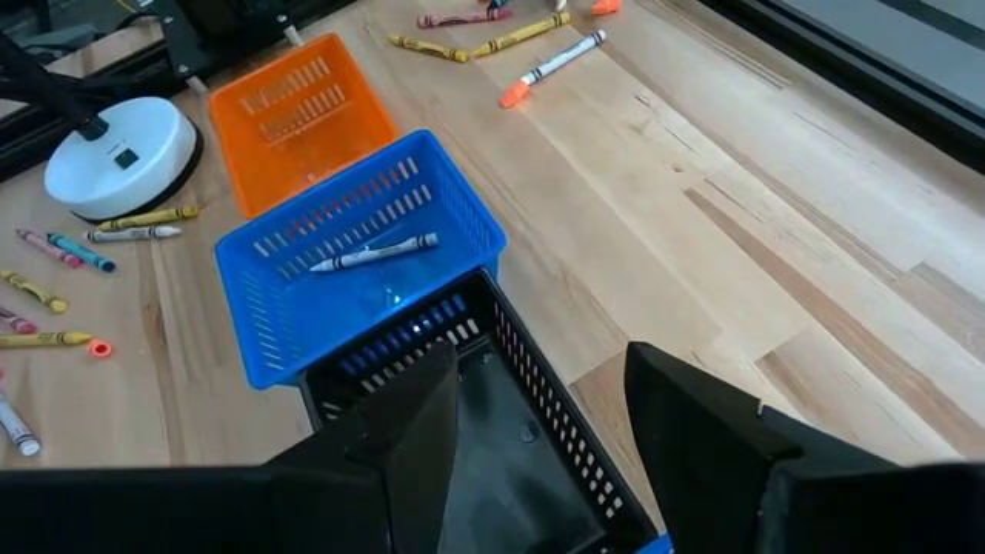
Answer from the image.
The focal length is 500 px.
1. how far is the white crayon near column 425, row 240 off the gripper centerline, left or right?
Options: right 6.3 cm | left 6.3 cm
left 6.3 cm
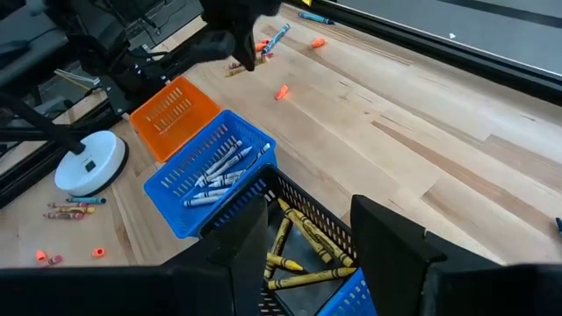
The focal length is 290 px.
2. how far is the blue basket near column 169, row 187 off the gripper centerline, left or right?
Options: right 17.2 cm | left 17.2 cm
left 17.2 cm
